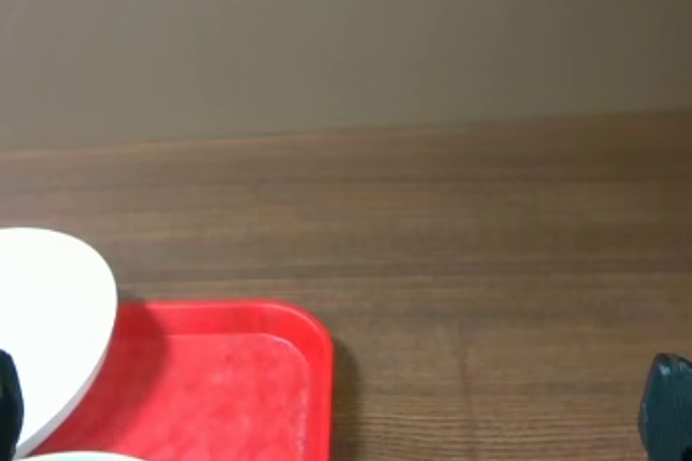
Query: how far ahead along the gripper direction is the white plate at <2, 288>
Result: I'd say 25.1 centimeters.
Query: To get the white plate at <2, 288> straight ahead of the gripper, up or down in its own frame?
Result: The gripper should go down.
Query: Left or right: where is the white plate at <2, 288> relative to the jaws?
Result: Looks like left.
